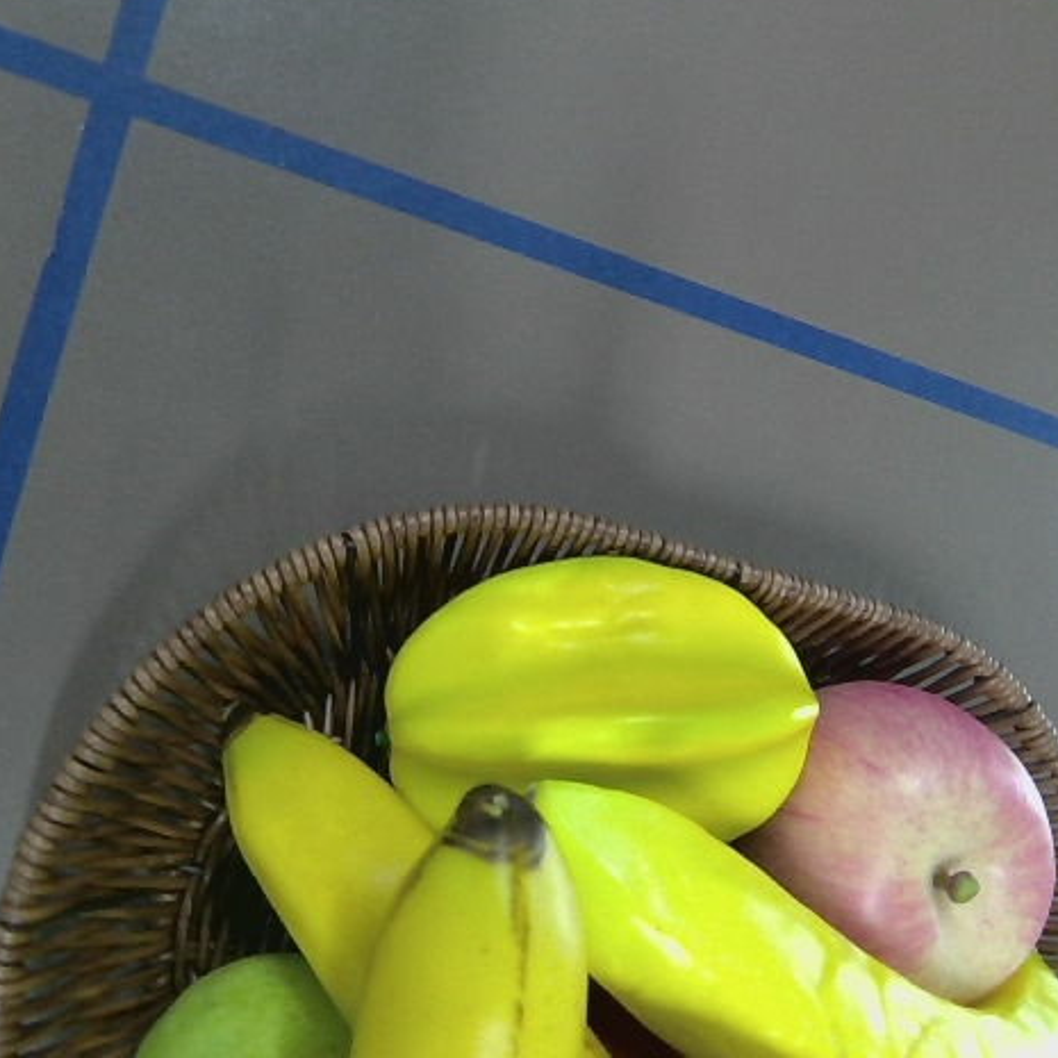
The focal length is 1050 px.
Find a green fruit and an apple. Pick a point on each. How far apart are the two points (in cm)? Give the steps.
Green fruit: at (260, 1006), depth ~ 22.3 cm
Apple: at (908, 836), depth ~ 24.2 cm
Difference across the image ~ 15.0 cm
Depth difference = 24.2 - 22.3 = 1.9 cm
Distance = sqrt(difference across the image**2 + depth difference**2) = sqrt(15.0**2 + 1.9**2) = 15.1 cm
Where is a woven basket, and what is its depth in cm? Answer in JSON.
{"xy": [128, 897], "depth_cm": 25.0}
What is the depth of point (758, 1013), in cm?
20.5
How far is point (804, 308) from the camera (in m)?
0.323
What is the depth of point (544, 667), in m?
0.236
